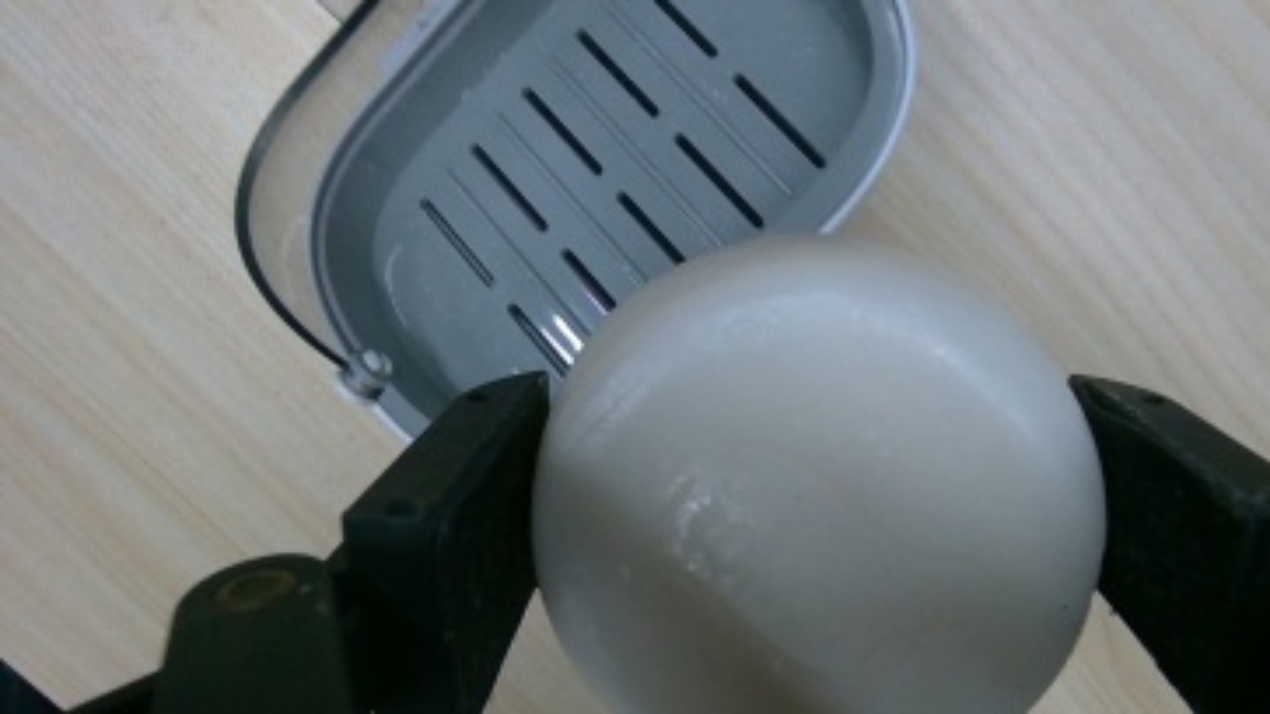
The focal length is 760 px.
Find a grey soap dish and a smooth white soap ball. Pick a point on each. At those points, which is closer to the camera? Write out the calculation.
Grey soap dish: at (558, 120), depth ≈ 15.9 cm
Smooth white soap ball: at (820, 474), depth ≈ 7.2 cm
Compare the depths: 7.2 < 15.9
Answer: smooth white soap ball
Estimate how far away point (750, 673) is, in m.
0.075
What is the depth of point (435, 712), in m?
0.070
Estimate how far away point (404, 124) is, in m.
0.157
